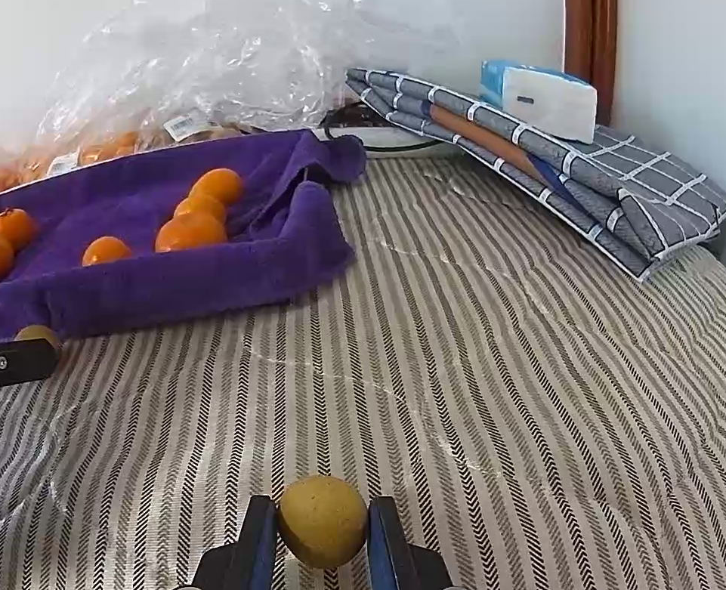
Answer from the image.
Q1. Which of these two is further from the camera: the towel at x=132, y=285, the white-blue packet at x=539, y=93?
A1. The white-blue packet

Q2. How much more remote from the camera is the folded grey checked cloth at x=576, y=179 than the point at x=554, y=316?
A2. 1.8 inches

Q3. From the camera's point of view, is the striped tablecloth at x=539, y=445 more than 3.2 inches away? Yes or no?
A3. Yes

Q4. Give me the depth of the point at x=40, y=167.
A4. 17.7 inches

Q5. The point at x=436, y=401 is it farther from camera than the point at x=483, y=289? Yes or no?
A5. No

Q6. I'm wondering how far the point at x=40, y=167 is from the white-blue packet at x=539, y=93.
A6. 21.1 inches

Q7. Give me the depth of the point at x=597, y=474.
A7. 5.7 inches

